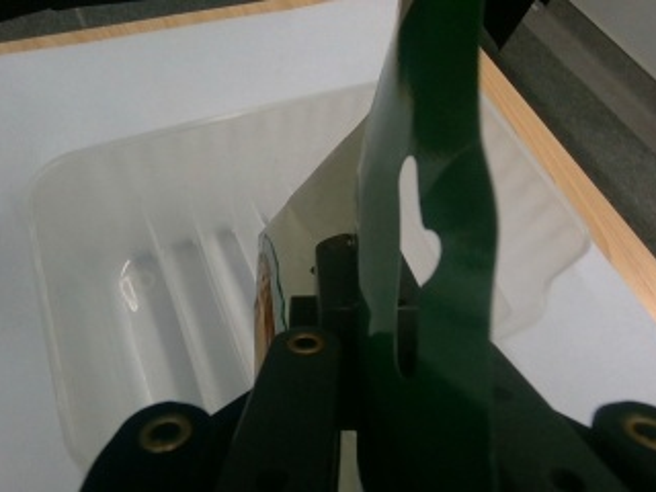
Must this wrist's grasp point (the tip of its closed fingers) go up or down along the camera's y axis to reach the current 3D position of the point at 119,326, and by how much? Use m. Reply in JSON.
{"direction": "down", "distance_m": 0.037}

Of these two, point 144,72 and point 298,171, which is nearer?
point 298,171

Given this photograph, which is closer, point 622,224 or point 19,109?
point 19,109

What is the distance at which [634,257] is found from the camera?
1.154ft

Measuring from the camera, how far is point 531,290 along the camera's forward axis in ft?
0.801

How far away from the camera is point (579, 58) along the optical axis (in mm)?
1466

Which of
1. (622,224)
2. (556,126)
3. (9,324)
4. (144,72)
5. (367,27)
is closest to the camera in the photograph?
(9,324)

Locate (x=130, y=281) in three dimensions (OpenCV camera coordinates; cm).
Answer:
(-11.7, 2.1, 25.9)

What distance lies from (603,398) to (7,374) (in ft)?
1.119

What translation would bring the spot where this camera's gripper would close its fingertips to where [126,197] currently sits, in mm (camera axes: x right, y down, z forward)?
(-108, -33, 109)

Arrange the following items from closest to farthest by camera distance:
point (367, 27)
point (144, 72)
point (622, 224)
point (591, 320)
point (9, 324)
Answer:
point (9, 324), point (591, 320), point (144, 72), point (622, 224), point (367, 27)

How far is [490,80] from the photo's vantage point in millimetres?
417

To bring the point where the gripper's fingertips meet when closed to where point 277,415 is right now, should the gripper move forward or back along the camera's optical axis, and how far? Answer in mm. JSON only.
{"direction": "back", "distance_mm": 53}

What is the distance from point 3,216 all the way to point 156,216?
4.27 inches

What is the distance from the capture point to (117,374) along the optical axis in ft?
0.774

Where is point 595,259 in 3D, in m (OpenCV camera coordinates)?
(0.190, 0.010, 0.321)

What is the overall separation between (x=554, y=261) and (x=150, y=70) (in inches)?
12.21

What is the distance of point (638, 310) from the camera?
307mm

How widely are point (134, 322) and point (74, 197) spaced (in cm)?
8.2

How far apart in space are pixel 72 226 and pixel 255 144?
0.098m

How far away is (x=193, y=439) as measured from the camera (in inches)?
2.24

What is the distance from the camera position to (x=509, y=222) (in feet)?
0.822

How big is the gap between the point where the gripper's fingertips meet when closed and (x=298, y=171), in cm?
16.2

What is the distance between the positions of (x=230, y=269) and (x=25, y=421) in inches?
5.16

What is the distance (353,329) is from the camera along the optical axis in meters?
0.087

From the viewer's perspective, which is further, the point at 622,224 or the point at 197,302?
the point at 622,224

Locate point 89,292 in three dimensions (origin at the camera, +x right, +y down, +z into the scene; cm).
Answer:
(-13.9, 2.7, 25.3)
